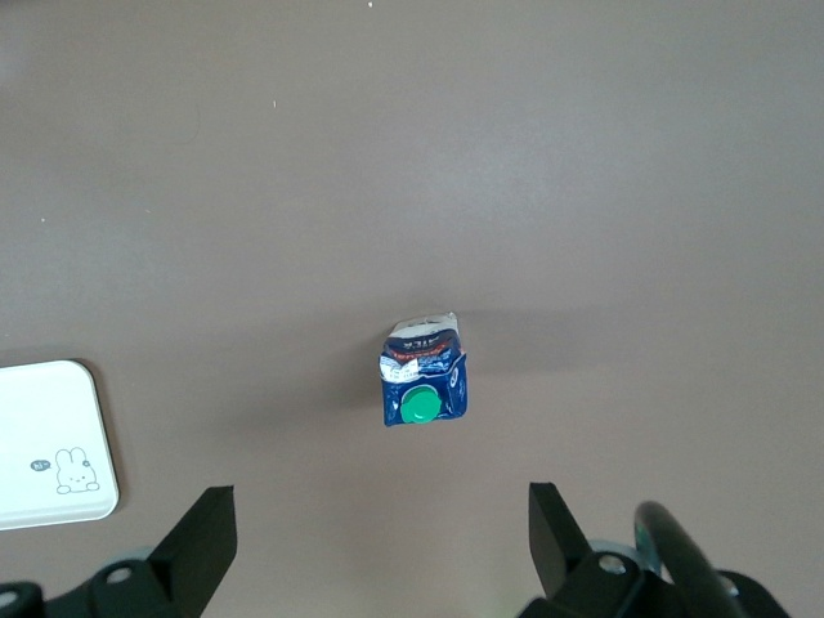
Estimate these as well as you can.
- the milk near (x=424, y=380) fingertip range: 25.5 cm.
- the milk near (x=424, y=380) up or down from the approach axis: Down.
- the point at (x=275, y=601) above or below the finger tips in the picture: Below.
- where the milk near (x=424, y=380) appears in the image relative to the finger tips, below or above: Above.
